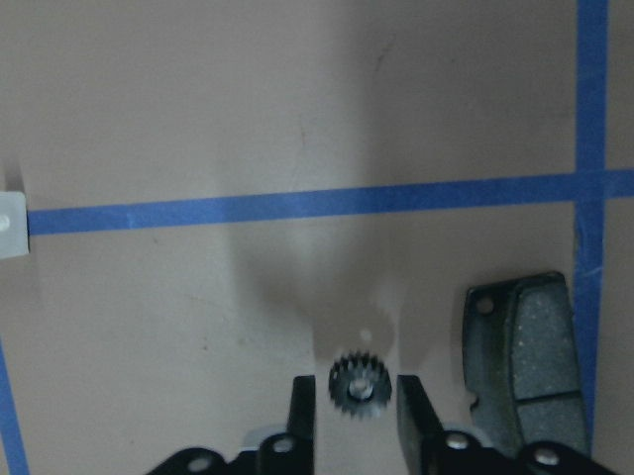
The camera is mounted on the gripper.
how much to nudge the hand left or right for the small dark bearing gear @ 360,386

Right 0.003 meters

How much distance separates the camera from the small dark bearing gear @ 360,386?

0.179 meters

